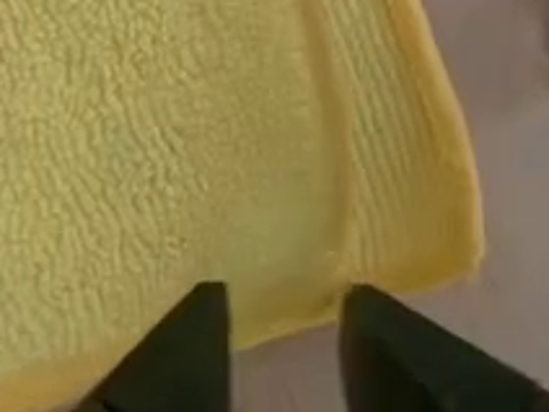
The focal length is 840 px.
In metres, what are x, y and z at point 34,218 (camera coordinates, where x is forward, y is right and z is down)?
(0.136, -0.039, 0.002)

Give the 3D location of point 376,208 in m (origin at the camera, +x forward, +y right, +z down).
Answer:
(0.131, 0.015, 0.000)

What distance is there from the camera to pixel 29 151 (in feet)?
0.446

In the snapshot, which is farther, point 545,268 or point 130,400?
point 545,268

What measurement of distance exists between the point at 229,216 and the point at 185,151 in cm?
1.3

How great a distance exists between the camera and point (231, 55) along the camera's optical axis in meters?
0.133

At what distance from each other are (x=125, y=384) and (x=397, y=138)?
0.230 feet

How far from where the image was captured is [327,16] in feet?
0.433

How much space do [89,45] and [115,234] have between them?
0.031 meters

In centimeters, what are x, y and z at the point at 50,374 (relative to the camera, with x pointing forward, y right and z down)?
(13.6, -3.6, 2.7)

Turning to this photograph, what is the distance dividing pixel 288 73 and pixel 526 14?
4.0 centimetres

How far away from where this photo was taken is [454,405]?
74mm

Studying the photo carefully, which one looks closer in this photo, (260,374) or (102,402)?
(102,402)

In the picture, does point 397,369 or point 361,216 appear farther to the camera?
point 361,216

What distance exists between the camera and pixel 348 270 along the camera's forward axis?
0.132m

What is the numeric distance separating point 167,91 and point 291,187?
0.025m

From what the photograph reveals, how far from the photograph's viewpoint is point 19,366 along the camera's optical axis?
13.6 centimetres

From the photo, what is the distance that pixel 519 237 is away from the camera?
136mm

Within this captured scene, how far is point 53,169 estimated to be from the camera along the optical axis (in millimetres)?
136

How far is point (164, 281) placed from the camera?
13.4 centimetres

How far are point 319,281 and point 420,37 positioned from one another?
0.134 feet
